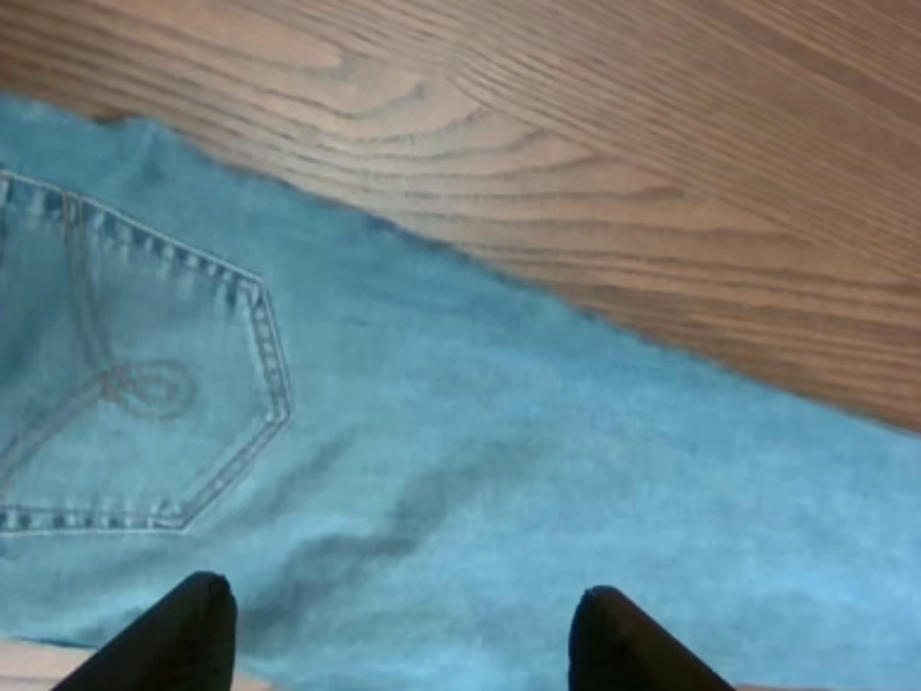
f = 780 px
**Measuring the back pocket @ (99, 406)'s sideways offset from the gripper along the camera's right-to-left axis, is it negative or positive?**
positive

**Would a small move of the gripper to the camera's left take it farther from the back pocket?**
no

